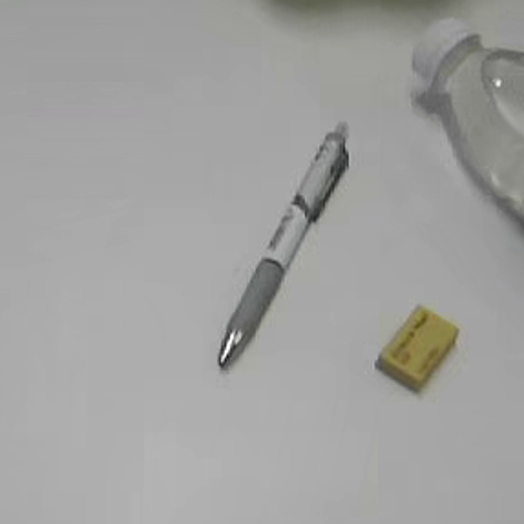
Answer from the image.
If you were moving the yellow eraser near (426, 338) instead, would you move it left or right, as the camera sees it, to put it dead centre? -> left
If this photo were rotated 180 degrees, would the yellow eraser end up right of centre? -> no
